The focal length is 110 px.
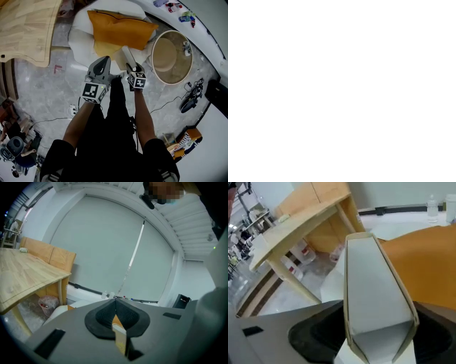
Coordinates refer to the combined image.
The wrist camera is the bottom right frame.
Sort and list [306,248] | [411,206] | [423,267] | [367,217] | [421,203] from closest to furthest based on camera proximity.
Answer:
[423,267]
[421,203]
[411,206]
[367,217]
[306,248]

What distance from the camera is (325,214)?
69.3cm

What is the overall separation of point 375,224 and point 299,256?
4.033ft

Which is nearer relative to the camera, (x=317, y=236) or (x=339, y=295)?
(x=339, y=295)

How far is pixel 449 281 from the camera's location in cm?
24.4

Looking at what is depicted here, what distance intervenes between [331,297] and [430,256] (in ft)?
1.816

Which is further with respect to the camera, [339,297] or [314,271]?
[314,271]

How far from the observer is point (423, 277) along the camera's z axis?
29.8 centimetres

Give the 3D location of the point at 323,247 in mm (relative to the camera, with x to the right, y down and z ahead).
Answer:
(-301, -379, 1694)

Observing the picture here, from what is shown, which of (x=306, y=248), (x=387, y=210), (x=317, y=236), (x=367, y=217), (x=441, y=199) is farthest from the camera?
(x=306, y=248)

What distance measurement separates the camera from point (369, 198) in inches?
33.48

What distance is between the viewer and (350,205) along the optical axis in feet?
2.571

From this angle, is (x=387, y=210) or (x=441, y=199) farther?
(x=387, y=210)

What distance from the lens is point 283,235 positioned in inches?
21.18

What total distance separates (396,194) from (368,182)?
27.4 centimetres

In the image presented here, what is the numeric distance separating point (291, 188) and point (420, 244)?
5.328ft

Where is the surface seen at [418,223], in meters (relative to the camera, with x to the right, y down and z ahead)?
(0.380, -0.245, 0.416)

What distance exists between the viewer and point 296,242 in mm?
628

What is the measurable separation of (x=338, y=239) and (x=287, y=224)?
23.98 inches

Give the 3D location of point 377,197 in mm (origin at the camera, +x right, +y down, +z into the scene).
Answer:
(284, -676, 792)

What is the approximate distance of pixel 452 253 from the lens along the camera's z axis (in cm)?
20.9

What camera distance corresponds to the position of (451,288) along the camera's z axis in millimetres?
248

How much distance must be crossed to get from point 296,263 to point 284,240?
1.568 meters
